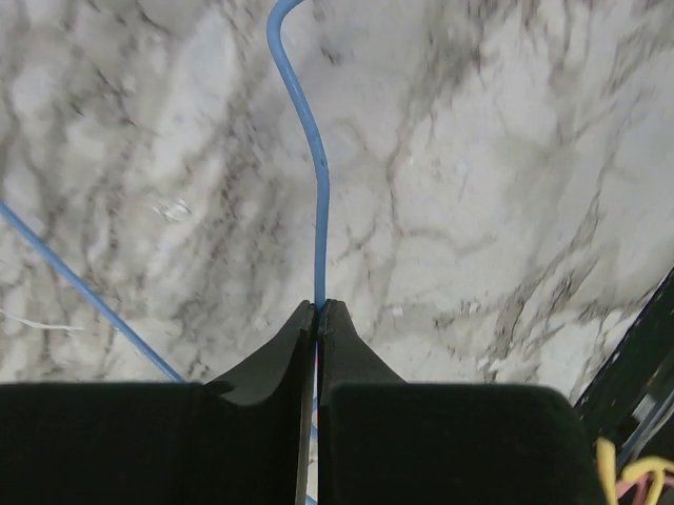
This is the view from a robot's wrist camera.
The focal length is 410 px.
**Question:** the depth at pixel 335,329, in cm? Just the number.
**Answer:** 11.0

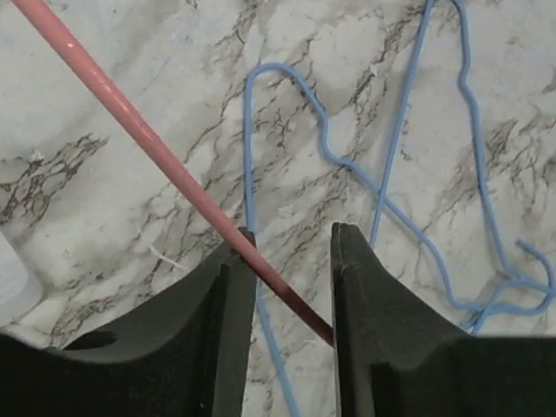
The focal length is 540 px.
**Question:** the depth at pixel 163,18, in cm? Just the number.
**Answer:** 33.2

